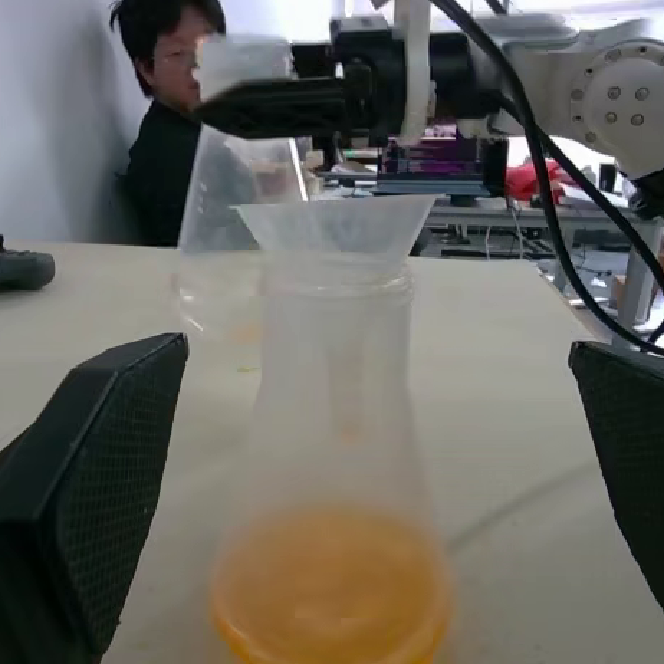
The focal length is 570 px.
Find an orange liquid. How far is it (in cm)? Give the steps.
Position in the image: (322, 584)
Endpoints: (214, 584), (446, 584)
Span in pixels = 446 - 214 = 232 px
Physical span ≈ 8.6 cm
Depth = focal length · physical span / span in pixels = 570 · 8.6 / 232 = 21.1 cm
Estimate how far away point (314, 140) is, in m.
0.279
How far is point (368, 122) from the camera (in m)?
0.267
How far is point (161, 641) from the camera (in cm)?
18.4
